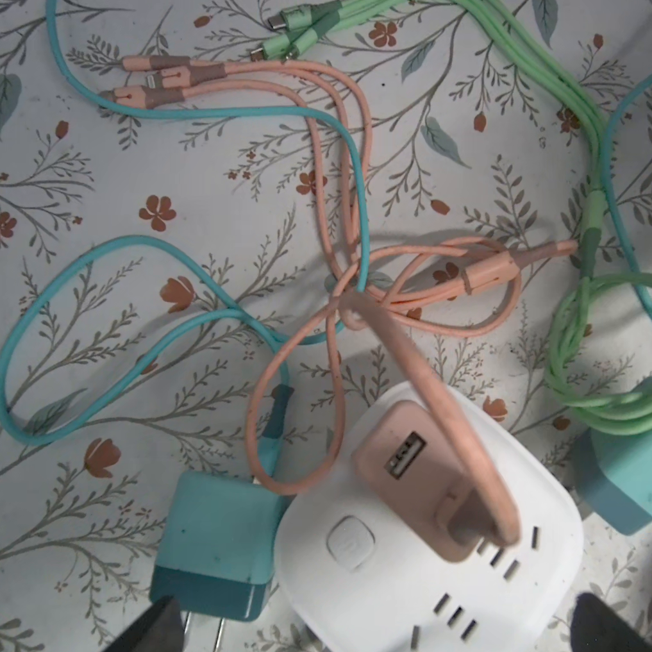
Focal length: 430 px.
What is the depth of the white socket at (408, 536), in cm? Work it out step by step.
Actual size ≈ 9.2 cm
Endpoints: (331, 474), (536, 638)
Size in the image = √((536 − 331)² + (638 − 474)²) = 263 px
Distance from the camera = focal length × actual size ÷ size in the image = 430 × 9.2 ÷ 263 = 15.0 cm
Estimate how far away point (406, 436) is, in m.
0.119
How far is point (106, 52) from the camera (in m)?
0.218
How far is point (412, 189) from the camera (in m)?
0.216
